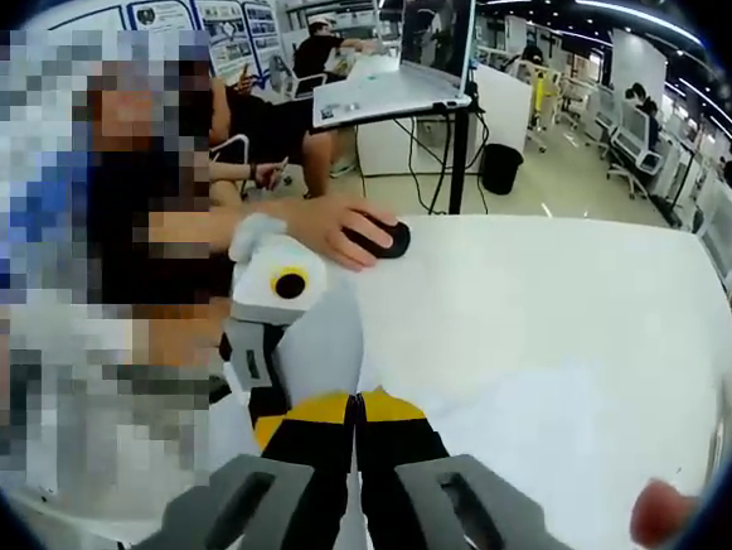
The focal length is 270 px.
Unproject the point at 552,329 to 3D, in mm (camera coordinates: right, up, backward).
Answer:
(218, -64, -249)

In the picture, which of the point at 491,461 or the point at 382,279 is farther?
the point at 382,279

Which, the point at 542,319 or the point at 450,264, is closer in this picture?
the point at 542,319

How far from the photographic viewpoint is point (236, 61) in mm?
1733

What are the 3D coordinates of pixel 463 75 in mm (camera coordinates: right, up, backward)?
(160, 318, -314)

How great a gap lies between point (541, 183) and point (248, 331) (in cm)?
221.3

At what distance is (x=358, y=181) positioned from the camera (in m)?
1.786

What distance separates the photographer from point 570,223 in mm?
349

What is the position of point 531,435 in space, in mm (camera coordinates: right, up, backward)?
(162, -155, -185)

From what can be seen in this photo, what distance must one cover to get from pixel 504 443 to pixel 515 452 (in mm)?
17

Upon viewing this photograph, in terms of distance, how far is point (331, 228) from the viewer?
0.328 m

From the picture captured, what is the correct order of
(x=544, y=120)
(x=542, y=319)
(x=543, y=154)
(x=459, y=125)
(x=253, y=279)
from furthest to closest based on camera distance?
1. (x=543, y=154)
2. (x=544, y=120)
3. (x=459, y=125)
4. (x=542, y=319)
5. (x=253, y=279)

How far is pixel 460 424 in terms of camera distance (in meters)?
0.208

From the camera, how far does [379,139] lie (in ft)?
5.126

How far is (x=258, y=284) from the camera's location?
17.9 cm

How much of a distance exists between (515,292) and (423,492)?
29.6cm

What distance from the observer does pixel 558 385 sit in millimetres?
209

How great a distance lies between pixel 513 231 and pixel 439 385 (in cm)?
25.4

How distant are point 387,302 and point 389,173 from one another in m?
1.658

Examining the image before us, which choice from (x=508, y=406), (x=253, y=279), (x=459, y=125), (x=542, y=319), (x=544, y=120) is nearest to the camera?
(x=253, y=279)

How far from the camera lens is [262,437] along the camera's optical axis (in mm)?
128

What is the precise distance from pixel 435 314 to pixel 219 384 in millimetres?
256

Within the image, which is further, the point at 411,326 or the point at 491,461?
the point at 411,326
